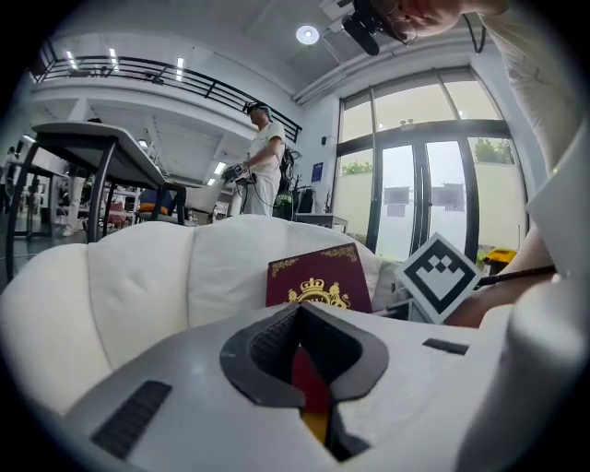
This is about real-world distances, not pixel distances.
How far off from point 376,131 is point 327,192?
1765 mm

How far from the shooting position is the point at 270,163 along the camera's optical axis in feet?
3.422

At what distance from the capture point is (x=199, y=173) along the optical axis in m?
5.445

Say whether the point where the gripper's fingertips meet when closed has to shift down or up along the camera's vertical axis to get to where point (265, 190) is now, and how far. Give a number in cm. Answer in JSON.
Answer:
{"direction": "up", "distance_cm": 40.1}

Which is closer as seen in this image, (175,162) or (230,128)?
(230,128)

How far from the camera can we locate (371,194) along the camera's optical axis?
2.484 meters

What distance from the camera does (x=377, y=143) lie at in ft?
7.527

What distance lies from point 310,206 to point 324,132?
212.3 centimetres

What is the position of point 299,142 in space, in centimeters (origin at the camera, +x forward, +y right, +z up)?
(375.3, 10.9, 275.5)

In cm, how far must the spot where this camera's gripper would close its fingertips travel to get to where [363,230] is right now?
277.9

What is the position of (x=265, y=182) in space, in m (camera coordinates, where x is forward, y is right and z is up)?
(1.063, -0.236, 0.415)

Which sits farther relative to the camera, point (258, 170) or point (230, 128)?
point (230, 128)

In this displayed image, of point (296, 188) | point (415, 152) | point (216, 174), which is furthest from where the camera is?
point (216, 174)

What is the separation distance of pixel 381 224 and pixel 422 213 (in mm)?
723

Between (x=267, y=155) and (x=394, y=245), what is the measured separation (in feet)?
7.564

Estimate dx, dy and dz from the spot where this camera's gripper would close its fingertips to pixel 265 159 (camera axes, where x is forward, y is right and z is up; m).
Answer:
(0.866, -0.233, 0.625)

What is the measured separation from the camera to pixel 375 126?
7.608ft

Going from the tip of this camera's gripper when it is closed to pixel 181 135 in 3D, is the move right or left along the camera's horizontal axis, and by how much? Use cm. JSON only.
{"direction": "left", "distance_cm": 299.7}

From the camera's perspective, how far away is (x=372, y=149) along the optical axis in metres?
2.332

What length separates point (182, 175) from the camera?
5604 millimetres

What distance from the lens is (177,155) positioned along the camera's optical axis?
11.677 ft

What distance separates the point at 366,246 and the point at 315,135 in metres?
3.116

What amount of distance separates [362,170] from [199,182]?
7.621 metres

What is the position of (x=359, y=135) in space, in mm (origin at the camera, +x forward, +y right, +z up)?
(2693, 1506, 2291)

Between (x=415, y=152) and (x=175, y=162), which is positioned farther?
(x=175, y=162)

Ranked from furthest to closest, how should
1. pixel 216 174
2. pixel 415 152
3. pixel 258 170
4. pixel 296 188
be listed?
pixel 216 174 → pixel 296 188 → pixel 415 152 → pixel 258 170

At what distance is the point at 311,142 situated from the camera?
336.8 cm
